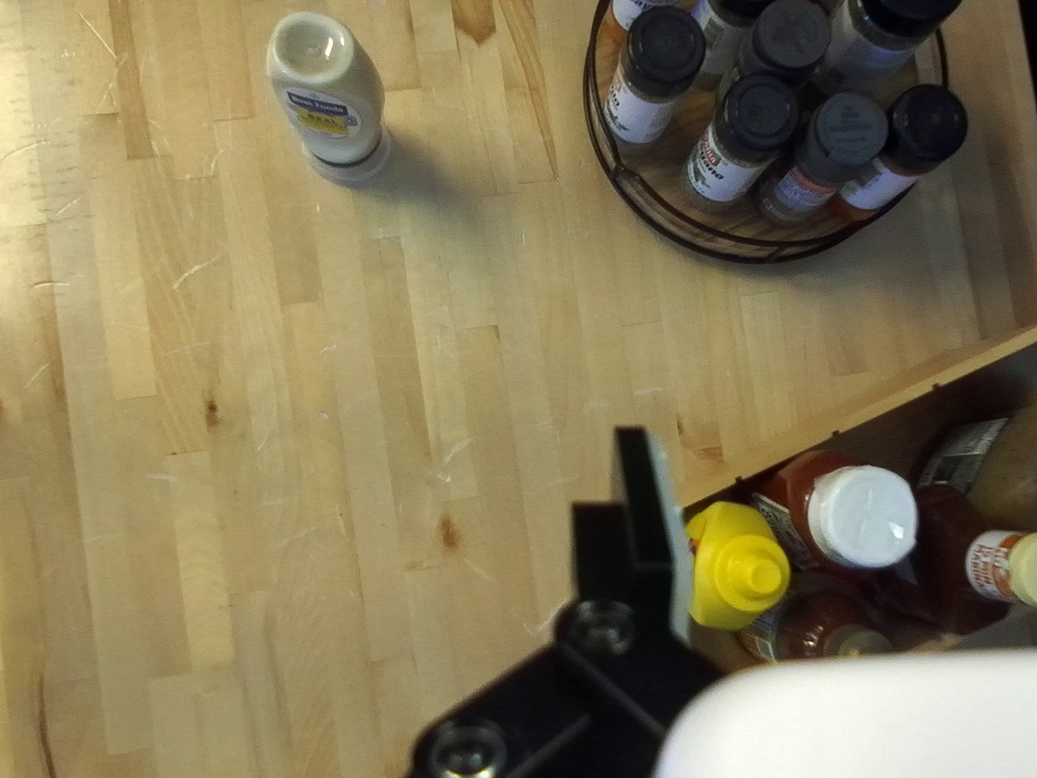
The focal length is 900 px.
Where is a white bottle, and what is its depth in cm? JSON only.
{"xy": [322, 72], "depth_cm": 47.9}
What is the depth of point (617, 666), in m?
0.108
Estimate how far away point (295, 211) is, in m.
0.599
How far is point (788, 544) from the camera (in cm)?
50.2
